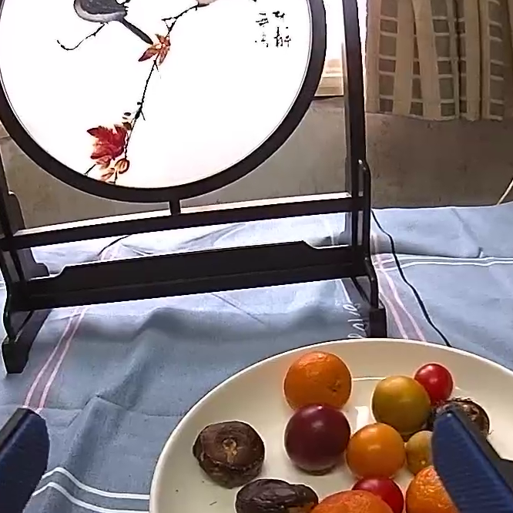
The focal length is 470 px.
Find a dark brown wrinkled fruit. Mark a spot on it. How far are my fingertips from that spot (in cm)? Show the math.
Where the fingertips would meet: at (237, 406), depth ≈ 13.1 cm
Dark brown wrinkled fruit: at (226, 448), depth ≈ 26.7 cm
Ahead = object depth − fingertip depth = 26.7 − 13.1 = 13.6 cm
Right of the fingertips ≈ -0.7 cm
Down from the fingertips ≈ 6.3 cm
Total distance = √(ahead² + right² + down²) = √(13.6² + (-0.7)² + 6.3²) = 15.0 cm
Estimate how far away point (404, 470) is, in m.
0.254
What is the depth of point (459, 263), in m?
0.512
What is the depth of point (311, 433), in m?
0.261
